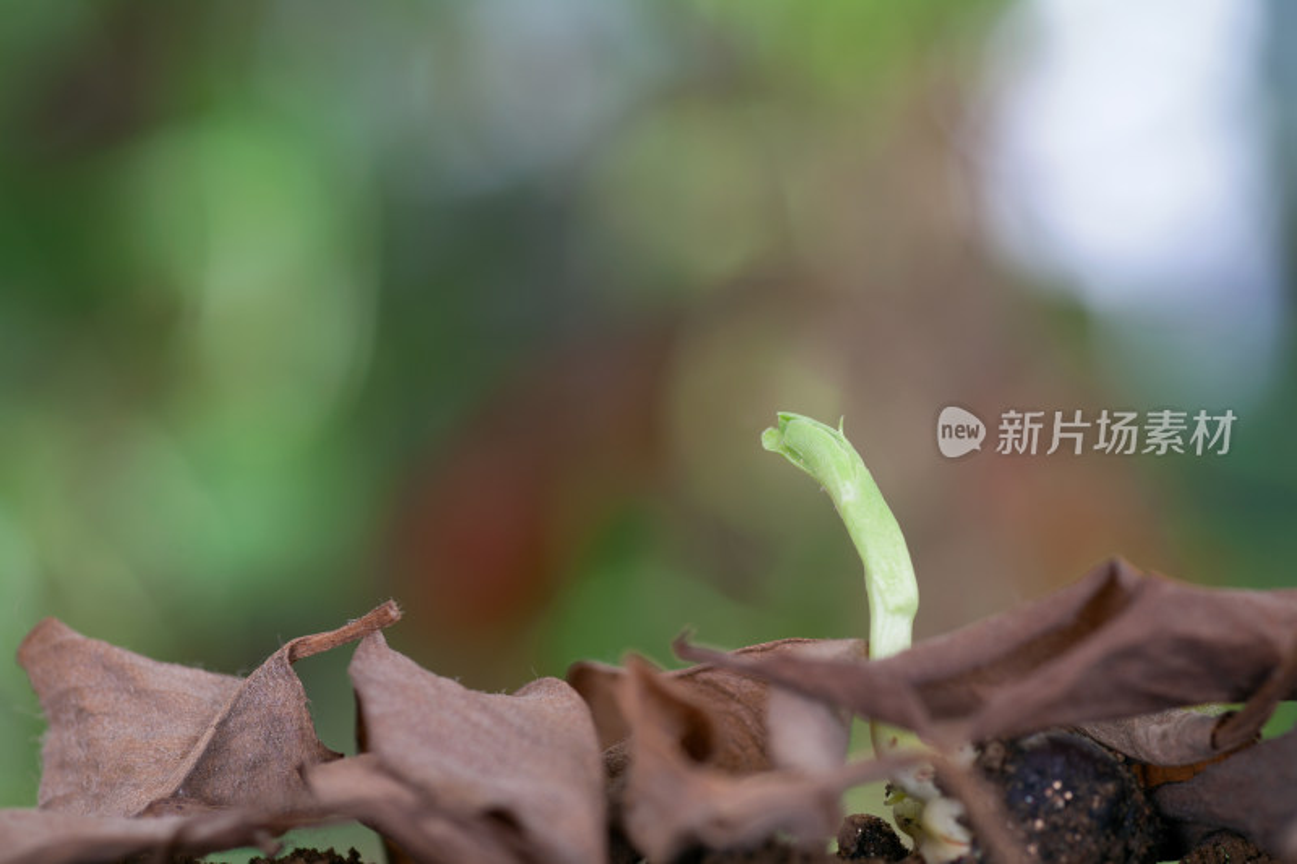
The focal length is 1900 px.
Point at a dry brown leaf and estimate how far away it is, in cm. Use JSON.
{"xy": [174, 725], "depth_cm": 22.5}
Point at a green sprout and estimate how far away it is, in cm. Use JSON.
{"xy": [861, 526], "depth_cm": 21.2}
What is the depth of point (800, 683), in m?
0.19
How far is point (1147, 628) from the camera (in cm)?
18.7
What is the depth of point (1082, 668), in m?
0.19
